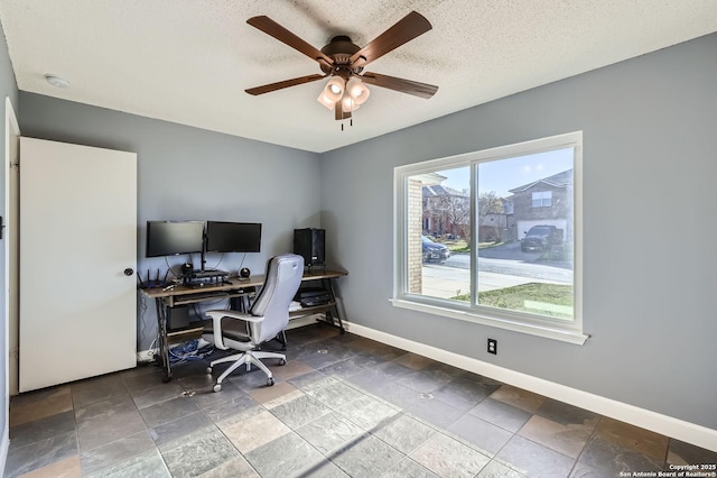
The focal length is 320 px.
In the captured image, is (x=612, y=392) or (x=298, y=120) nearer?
(x=612, y=392)

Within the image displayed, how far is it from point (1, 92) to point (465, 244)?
3.57 m

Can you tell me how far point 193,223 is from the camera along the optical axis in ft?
11.0

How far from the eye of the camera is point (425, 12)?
1.75 metres

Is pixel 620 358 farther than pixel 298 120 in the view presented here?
No

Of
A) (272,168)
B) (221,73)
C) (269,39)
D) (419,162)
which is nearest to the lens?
(269,39)

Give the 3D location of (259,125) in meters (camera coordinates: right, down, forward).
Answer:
(-1.10, -1.26, 3.56)

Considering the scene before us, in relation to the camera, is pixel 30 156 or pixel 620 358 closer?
pixel 620 358

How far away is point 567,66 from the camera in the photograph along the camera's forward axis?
2301mm

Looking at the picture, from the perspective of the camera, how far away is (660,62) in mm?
2084

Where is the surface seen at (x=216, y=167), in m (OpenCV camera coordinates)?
(-1.69, -0.85, 3.81)

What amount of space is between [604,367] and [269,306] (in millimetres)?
2598

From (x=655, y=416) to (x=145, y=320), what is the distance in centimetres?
433

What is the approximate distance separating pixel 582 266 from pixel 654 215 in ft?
1.77

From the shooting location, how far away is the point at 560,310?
2.58 m

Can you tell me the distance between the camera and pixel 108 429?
2168mm

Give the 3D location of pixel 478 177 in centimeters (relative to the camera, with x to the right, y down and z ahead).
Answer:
(117, -59, 311)

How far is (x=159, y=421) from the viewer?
2.26 m

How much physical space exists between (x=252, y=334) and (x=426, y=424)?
154 centimetres

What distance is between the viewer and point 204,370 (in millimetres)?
3115

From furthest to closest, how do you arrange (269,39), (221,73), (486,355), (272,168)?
(272,168)
(486,355)
(221,73)
(269,39)

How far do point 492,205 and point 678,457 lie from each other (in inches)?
80.9

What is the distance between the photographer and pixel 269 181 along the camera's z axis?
428 centimetres
